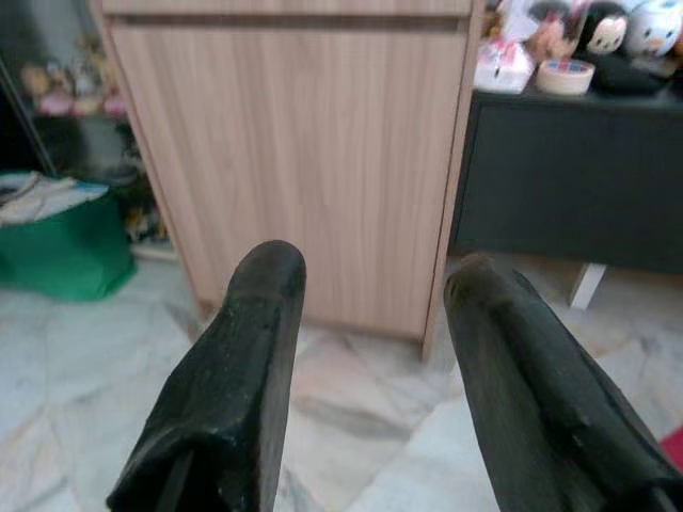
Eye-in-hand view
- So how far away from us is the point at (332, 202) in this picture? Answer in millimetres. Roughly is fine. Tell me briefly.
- 773 mm.
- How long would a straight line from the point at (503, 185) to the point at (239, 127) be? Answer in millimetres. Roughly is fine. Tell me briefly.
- Just about 516 mm.
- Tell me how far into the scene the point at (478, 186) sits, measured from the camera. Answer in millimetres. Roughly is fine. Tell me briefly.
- Somewhere near 877 mm.
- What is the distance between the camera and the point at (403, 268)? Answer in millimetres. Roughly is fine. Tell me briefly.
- Roughly 834 mm from the viewpoint.
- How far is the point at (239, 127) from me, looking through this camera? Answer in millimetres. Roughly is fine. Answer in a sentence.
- The camera is 718 mm from the point at (239, 127).
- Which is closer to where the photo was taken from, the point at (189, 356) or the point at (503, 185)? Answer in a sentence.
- It's the point at (189, 356).
